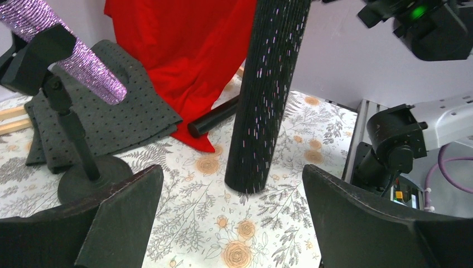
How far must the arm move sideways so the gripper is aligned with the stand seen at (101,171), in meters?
0.222 m to the left
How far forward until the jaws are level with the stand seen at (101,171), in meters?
0.125 m
